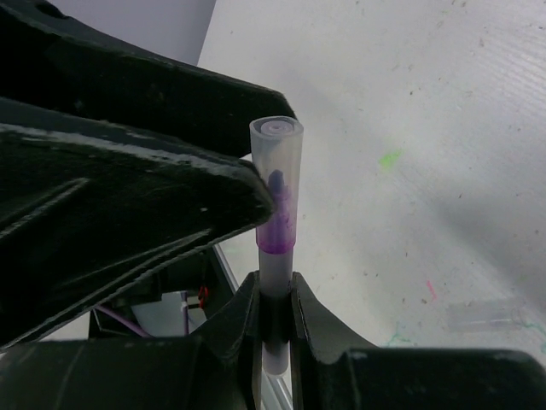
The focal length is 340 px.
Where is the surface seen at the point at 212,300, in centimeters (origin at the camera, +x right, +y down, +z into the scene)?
(-9.3, 12.4, 46.4)

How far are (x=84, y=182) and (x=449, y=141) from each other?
213 millimetres

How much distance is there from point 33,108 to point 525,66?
22.4 cm

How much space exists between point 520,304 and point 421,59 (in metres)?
0.166

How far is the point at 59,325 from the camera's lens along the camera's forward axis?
0.275ft

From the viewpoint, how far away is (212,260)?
45.8 cm

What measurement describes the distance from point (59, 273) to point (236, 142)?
0.191 ft

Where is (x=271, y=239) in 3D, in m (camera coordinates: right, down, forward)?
(-0.002, 0.008, 0.095)

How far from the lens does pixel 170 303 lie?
584 millimetres

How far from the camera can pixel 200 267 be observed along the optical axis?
1.504ft

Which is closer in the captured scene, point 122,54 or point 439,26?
point 122,54

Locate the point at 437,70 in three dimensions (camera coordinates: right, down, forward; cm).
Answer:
(10.4, -9.2, 22.0)

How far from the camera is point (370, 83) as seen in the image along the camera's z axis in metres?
0.263

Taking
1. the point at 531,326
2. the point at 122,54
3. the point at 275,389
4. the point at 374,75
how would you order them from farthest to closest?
the point at 275,389, the point at 374,75, the point at 531,326, the point at 122,54

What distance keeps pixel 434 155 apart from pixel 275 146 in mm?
180

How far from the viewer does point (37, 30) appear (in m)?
0.091

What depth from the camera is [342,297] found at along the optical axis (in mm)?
284

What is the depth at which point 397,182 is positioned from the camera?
0.243 metres

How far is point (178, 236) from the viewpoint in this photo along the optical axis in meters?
0.071

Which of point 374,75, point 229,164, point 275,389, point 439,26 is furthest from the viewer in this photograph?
point 275,389

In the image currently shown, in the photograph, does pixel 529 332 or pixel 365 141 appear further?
pixel 365 141

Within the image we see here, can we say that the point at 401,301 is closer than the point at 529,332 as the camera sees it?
No

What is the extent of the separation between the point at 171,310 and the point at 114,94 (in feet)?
1.795
